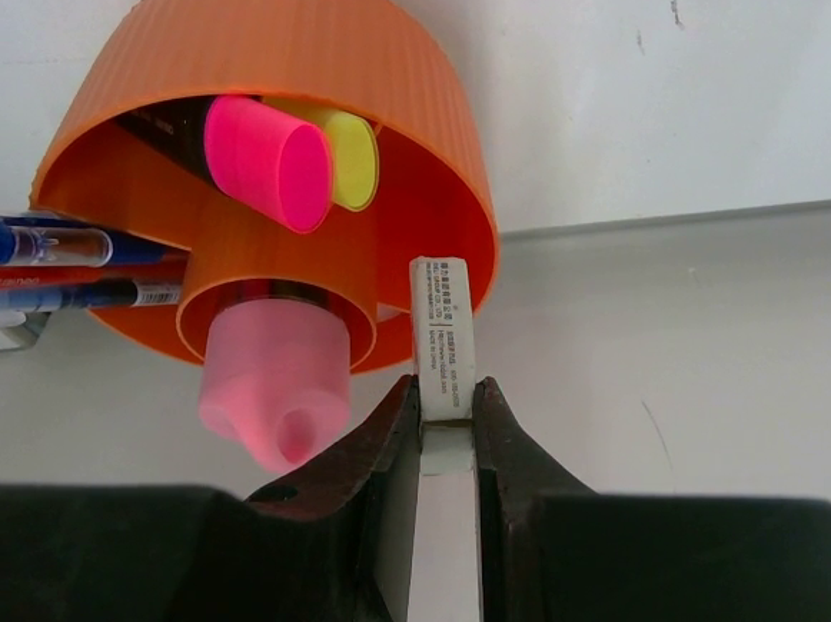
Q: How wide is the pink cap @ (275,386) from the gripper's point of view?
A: 3.9 cm.
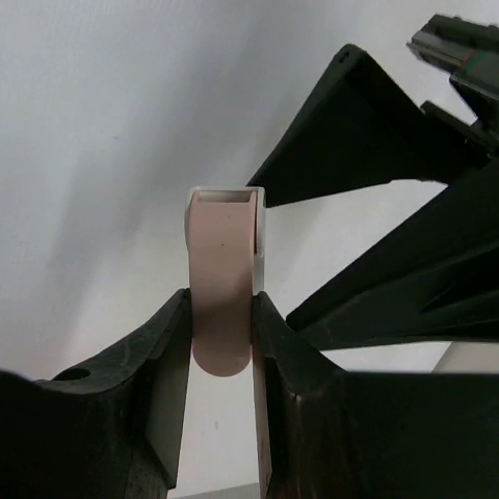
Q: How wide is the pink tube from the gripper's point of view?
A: 2.0 cm.
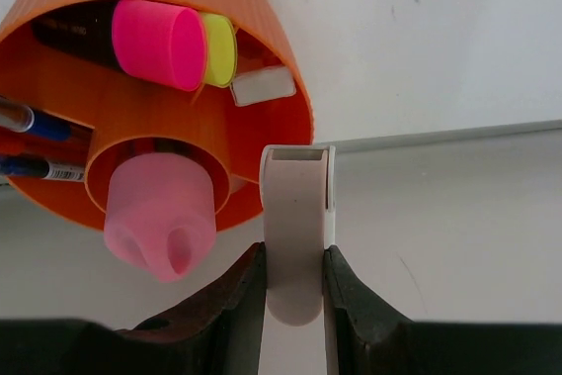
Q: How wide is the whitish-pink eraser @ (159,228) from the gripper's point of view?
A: 3.9 cm.
